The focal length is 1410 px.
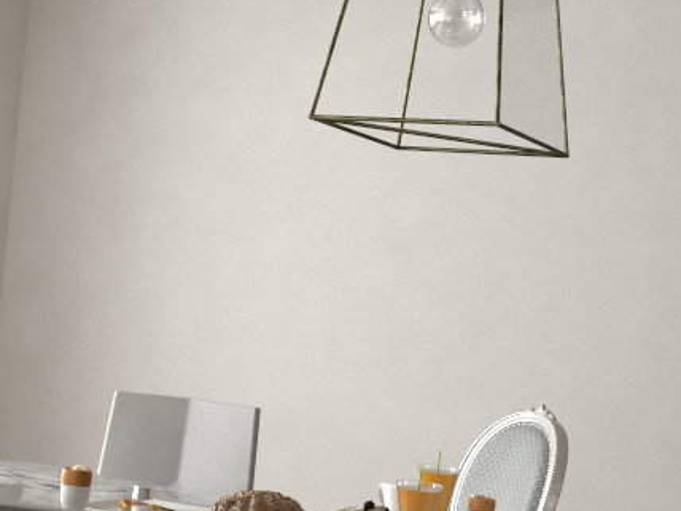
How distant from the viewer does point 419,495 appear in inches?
79.5

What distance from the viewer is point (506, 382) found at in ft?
16.3

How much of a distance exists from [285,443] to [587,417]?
120cm

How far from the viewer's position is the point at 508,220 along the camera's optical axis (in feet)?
16.4

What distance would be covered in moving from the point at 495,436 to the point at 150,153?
3024mm

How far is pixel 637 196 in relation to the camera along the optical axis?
15.7ft

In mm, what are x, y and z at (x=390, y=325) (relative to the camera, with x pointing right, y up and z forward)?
(185, -259, 5189)

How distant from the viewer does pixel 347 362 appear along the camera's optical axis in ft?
17.3

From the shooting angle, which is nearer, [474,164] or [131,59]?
[474,164]

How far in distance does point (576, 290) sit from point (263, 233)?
1.29 meters

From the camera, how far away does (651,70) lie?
4812mm

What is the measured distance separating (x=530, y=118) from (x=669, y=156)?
278 centimetres

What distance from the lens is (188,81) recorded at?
5.70 meters

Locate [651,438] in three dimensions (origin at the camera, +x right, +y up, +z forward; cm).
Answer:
(105, -62, 470)

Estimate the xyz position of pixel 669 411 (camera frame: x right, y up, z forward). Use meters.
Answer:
(1.10, -0.52, 4.68)

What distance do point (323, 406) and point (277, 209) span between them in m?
0.78

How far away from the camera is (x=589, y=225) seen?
16.0 ft

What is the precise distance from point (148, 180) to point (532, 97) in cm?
379

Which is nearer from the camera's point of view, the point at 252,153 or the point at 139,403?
the point at 139,403

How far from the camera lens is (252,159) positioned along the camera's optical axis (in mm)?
5532

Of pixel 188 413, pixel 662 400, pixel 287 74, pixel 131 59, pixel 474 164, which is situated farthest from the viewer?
pixel 131 59

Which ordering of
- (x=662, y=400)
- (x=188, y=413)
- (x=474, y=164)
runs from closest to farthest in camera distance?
(x=188, y=413), (x=662, y=400), (x=474, y=164)

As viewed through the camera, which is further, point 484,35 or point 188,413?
point 484,35
